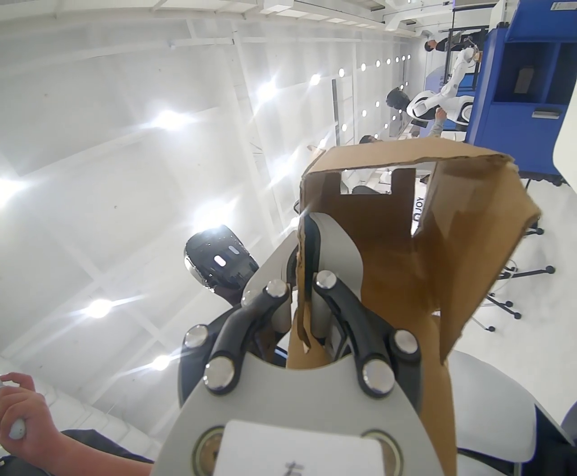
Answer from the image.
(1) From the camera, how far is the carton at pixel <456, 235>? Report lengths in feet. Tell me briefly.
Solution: Approximately 0.4 ft.
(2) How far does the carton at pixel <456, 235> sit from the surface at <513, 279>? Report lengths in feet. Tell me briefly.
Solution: Roughly 9.3 ft.
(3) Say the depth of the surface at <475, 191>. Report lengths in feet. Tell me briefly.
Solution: 0.3 ft from the camera.
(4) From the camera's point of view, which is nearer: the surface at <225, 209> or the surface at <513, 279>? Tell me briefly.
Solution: the surface at <513, 279>
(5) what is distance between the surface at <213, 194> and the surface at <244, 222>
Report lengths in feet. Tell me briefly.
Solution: About 2.8 ft apart.
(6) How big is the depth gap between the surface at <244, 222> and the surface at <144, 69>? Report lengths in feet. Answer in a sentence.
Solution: My estimate is 5.3 ft.
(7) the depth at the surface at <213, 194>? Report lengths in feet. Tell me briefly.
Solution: 12.9 ft.
